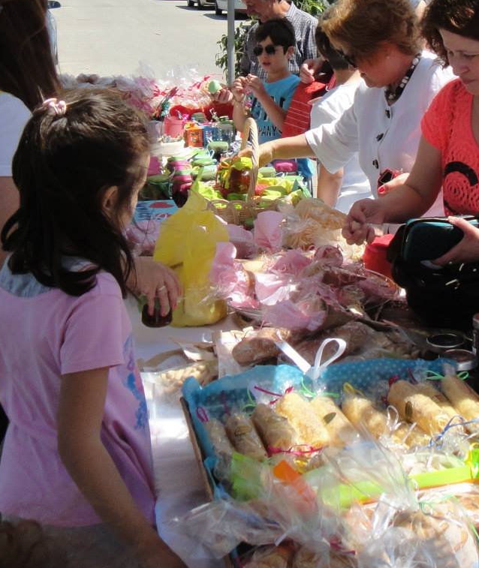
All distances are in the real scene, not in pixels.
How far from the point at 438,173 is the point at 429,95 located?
477mm

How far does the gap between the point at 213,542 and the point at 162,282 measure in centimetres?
67

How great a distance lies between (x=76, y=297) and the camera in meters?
1.26

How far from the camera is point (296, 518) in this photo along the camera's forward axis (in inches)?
46.5

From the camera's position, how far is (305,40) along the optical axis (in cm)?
528

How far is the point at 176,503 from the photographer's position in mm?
1471

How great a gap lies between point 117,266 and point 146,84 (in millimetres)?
3765

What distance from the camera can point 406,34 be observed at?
8.29ft

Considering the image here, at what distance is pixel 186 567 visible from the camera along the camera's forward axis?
1.26 metres

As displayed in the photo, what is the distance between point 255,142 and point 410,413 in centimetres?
193

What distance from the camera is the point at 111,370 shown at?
1.43 meters

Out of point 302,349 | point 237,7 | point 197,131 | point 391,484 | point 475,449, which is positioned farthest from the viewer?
point 237,7

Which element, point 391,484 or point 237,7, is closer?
point 391,484

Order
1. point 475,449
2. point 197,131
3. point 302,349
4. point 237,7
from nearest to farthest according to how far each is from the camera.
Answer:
1. point 475,449
2. point 302,349
3. point 197,131
4. point 237,7

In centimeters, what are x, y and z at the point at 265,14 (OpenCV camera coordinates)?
(18, -192, 525)

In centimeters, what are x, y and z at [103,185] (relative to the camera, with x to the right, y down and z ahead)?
(-24, -17, 131)

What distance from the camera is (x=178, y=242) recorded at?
227 centimetres

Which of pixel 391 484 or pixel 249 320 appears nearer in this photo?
pixel 391 484

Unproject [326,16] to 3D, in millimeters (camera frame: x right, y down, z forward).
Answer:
(358, -1106, 3032)

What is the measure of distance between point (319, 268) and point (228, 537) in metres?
1.16

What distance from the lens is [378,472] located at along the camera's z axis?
122 cm

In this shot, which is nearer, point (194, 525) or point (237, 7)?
point (194, 525)

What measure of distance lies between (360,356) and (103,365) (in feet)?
2.68
